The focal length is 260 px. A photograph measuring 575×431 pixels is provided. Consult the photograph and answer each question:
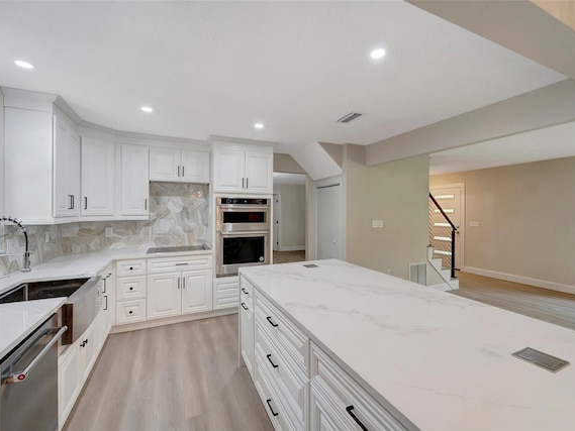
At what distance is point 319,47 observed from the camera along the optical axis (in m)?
1.59

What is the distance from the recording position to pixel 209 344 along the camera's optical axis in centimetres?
280

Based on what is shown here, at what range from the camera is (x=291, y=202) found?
873cm

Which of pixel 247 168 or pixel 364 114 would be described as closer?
pixel 364 114

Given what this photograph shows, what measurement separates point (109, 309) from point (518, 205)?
7087 millimetres

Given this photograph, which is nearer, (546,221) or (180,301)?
(180,301)

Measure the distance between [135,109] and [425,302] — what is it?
2953mm

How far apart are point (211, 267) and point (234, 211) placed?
811 mm

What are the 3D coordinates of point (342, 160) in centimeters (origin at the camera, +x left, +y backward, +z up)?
(-84, -395, 83)

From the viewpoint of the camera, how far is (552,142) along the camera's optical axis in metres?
3.62

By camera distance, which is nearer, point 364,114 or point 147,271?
point 364,114

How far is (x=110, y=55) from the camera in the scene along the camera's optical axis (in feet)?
5.62

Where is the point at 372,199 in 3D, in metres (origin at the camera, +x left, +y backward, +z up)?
(-1.36, -4.10, 0.26)

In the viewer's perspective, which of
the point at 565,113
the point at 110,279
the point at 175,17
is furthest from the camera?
the point at 110,279

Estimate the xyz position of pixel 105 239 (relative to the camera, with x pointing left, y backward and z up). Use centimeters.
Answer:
(240, -354, -32)

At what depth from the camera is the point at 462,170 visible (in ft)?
19.4

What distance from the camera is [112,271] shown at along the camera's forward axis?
297 centimetres

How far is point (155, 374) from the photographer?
2.29 metres

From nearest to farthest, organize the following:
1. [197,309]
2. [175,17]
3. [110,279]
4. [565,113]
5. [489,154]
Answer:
[175,17] < [565,113] < [110,279] < [197,309] < [489,154]

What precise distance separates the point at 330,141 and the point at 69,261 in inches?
135

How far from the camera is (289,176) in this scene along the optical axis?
250 inches

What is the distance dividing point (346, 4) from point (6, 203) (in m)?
2.88

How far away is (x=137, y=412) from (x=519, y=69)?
364 cm
